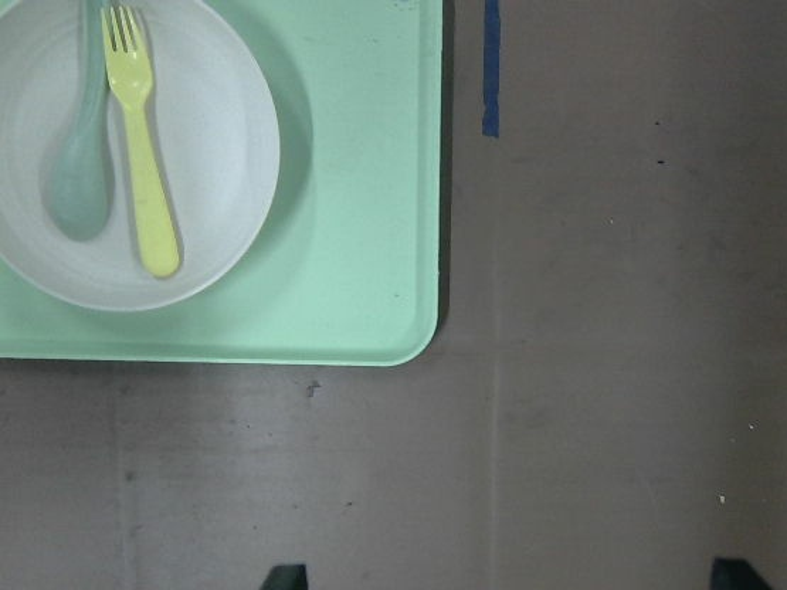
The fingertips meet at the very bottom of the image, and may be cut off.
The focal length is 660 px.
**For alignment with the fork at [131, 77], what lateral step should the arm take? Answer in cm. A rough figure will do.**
Left: 21 cm.

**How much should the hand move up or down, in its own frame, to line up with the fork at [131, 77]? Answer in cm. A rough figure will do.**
Up: 19 cm.

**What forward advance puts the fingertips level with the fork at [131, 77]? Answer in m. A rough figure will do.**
0.26 m.

